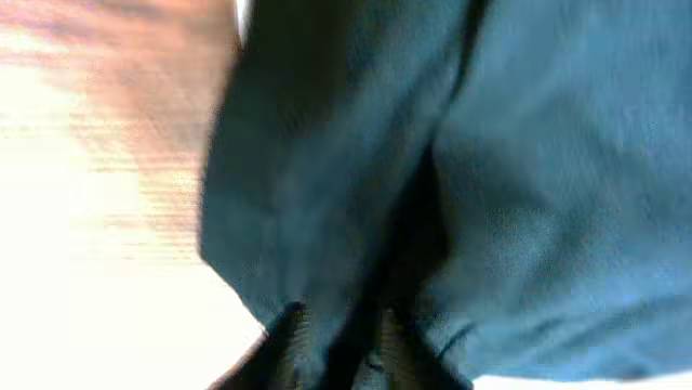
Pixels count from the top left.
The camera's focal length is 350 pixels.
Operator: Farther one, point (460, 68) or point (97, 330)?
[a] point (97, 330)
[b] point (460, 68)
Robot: [a] point (97, 330)
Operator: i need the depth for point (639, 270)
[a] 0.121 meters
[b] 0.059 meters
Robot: [a] 0.121 meters
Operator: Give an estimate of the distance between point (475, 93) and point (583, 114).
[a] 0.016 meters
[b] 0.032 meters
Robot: [b] 0.032 meters
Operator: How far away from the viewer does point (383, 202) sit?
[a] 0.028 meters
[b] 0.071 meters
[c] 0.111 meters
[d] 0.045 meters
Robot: [c] 0.111 meters
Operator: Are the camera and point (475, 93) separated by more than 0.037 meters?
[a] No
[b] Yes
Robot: [b] Yes
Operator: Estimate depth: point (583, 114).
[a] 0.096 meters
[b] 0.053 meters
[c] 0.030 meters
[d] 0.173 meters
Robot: [a] 0.096 meters
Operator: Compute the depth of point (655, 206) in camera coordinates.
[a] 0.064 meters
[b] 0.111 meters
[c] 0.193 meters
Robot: [b] 0.111 meters
